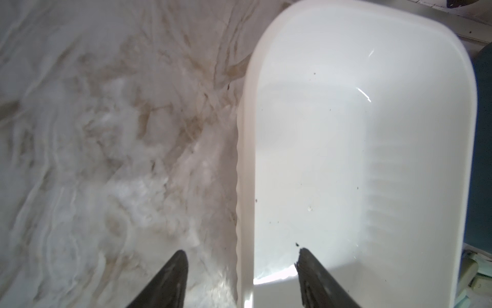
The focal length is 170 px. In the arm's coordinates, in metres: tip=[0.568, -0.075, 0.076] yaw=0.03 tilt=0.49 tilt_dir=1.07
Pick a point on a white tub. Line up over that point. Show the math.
White tub: pixel (356, 117)
Where the gripper would land: (227, 220)
Error right in the image: about 0.127 m
Error up in the image: about 0.084 m
Image right, in the arm's axes = (cos(yaw), sin(yaw)) = (cos(0.03), sin(0.03)) = (1.000, 0.030)
Image up, in the arm's axes = (-sin(yaw), cos(yaw)) = (-0.030, 1.000)
Move = error right * image right + error up * image up = 0.127 * (1.000, 0.030) + 0.084 * (-0.030, 1.000) = (0.124, 0.088) m
New position = tip + move = (0.568, -0.075) + (0.124, 0.088) = (0.692, 0.013) m
Distance to move = sqrt(0.124^2 + 0.088^2) = 0.152 m
Lined up to begin with (within 0.02 m)? 0.152 >= 0.02, so no
